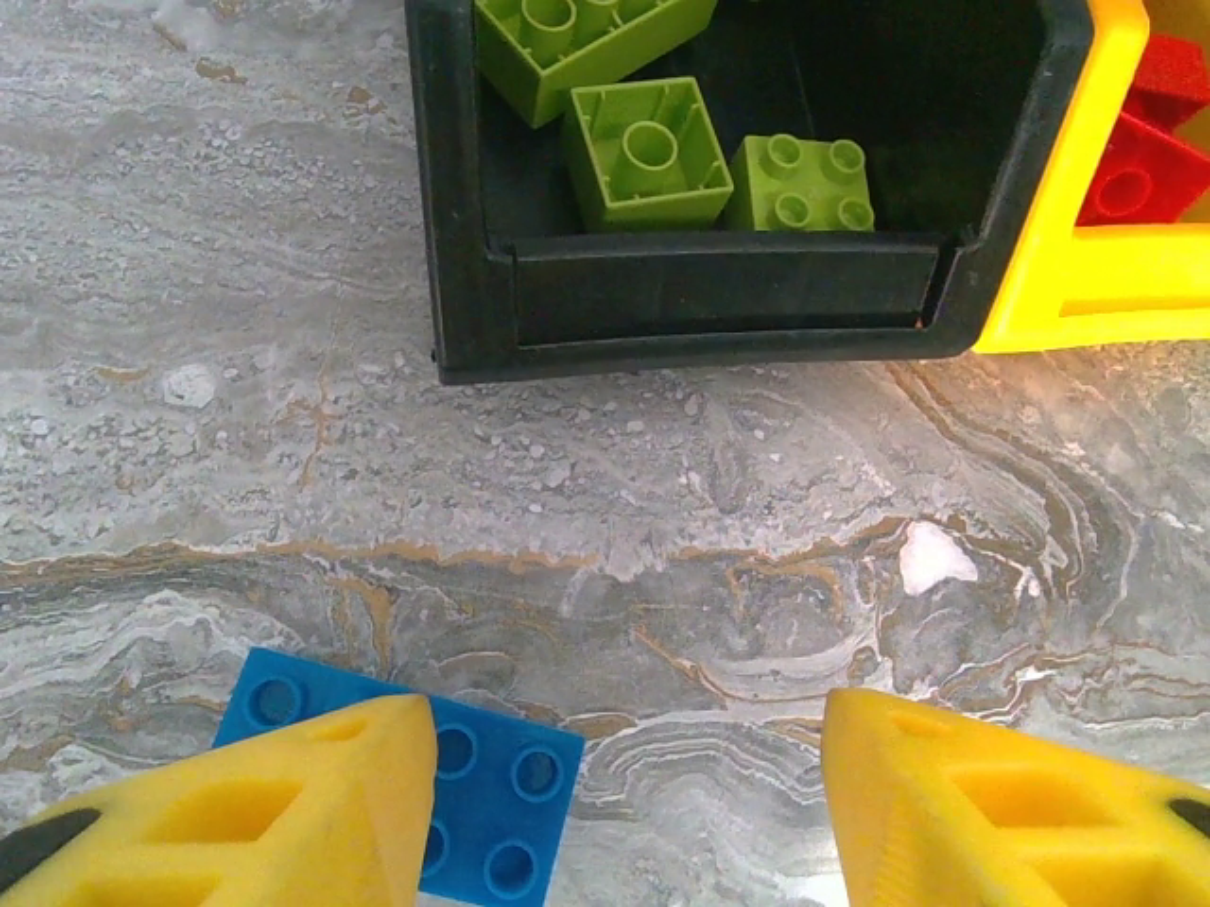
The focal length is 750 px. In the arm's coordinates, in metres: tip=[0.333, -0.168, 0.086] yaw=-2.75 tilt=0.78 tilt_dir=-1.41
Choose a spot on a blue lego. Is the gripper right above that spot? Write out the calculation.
Blue lego: pixel (505, 770)
Spot straight below the gripper: (566, 720)
Offset right in the picture ≈ -0.012 m
Offset up in the picture ≈ -0.008 m
Picture right, in the arm's axes = (cos(yaw), sin(yaw)) = (cos(-2.75), sin(-2.75)) = (-0.924, -0.382)
Picture up, in the arm's axes = (-sin(yaw), cos(yaw)) = (0.382, -0.924)
Move = offset right · picture right + offset up · picture up = -0.012 · (-0.924, -0.382) + (-0.008) · (0.382, -0.924) = (0.008, 0.012) m
New position = tip + move = (0.333, -0.168) + (0.008, 0.012) = (0.341, -0.156) m
Distance to move = √(0.008² + 0.012²) = 0.014 m
Lined up (within 0.02 m)? 0.014 < 0.02, so yes
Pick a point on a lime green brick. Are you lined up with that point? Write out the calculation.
Lime green brick: pixel (543, 48)
Spot straight below the gripper: (566, 720)
Offset right in the picture ≈ -0.010 m
Offset up in the picture ≈ 0.154 m
Picture right, in the arm's axes = (cos(yaw), sin(yaw)) = (cos(-2.75), sin(-2.75)) = (-0.924, -0.382)
Picture up, in the arm's axes = (-sin(yaw), cos(yaw)) = (0.382, -0.924)
Move = offset right · picture right + offset up · picture up = -0.010 · (-0.924, -0.382) + 0.154 · (0.382, -0.924) = (0.068, -0.138) m
New position = tip + move = (0.333, -0.168) + (0.068, -0.138) = (0.401, -0.306) m
Distance to move = √(0.068² + (-0.138)²) = 0.154 m
Lined up (within 0.02 m)? 0.154 ≥ 0.02, so no
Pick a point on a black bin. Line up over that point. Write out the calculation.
Black bin: pixel (951, 89)
Spot straight below the gripper: (566, 720)
Offset right in the picture ≈ 0.074 m
Offset up in the picture ≈ 0.127 m
Picture right, in the arm's axes = (cos(yaw), sin(yaw)) = (cos(-2.75), sin(-2.75)) = (-0.924, -0.382)
Picture up, in the arm's axes = (-sin(yaw), cos(yaw)) = (0.382, -0.924)
Move = offset right · picture right + offset up · picture up = 0.074 · (-0.924, -0.382) + 0.127 · (0.382, -0.924) = (-0.020, -0.146) m
New position = tip + move = (0.333, -0.168) + (-0.020, -0.146) = (0.313, -0.314) m
Distance to move = √((-0.020)² + (-0.146)²) = 0.147 m
Lined up before the move (within 0.02 m)? 0.147 ≥ 0.02, so no
